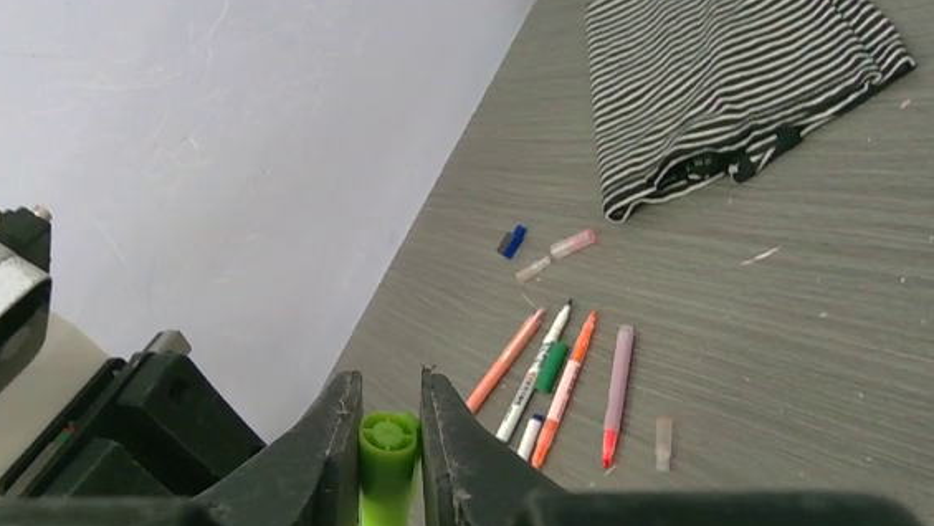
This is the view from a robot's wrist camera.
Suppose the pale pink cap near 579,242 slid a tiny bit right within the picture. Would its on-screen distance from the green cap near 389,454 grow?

Yes.

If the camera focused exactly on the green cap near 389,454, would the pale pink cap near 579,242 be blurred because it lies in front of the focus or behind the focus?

Behind the focus.

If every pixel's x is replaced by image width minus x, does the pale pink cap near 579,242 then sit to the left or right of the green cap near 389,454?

Left.

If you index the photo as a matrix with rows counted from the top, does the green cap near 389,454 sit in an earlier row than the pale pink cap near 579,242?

No.

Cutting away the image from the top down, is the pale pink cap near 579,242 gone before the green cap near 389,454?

Yes.

